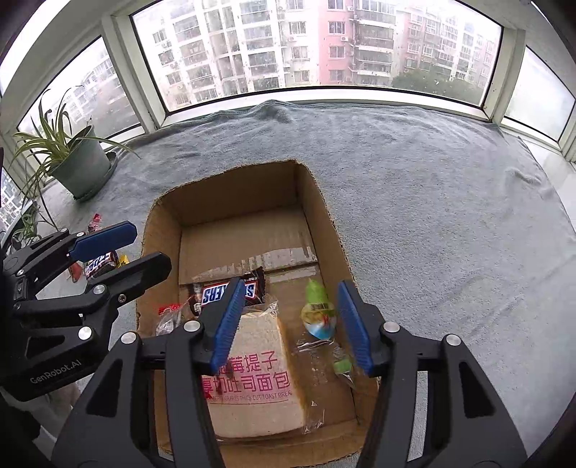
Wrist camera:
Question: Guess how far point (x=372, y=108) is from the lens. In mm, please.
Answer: Roughly 386 millimeters from the viewpoint.

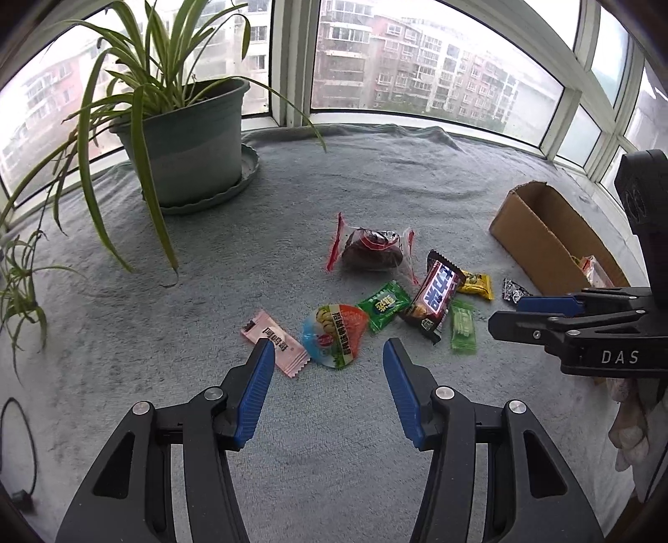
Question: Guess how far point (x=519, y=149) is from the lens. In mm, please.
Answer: Roughly 539 millimeters from the viewpoint.

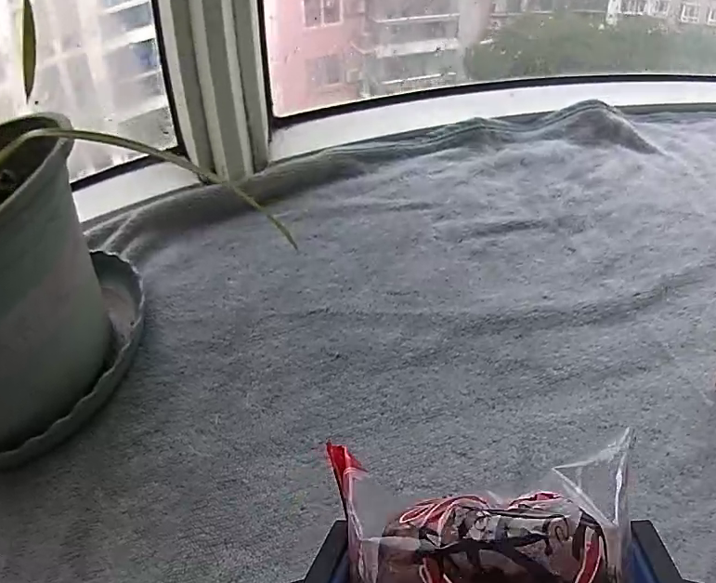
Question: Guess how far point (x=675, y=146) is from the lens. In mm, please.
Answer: Roughly 426 millimeters from the viewpoint.

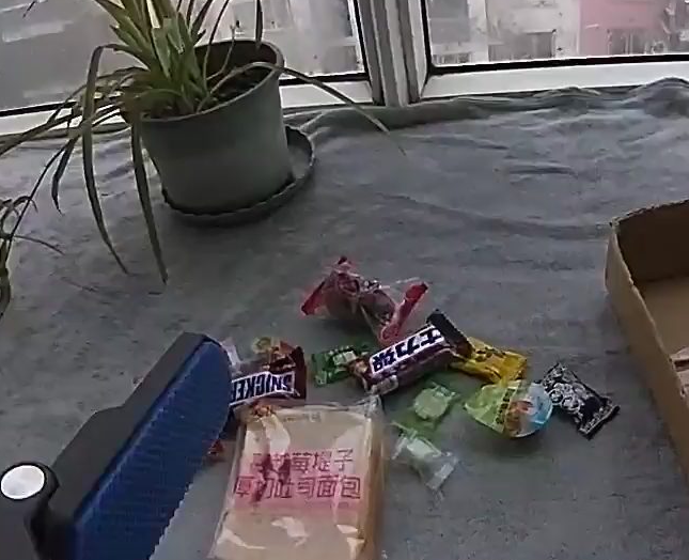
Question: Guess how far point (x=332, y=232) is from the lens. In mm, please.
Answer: Roughly 550 millimeters from the viewpoint.

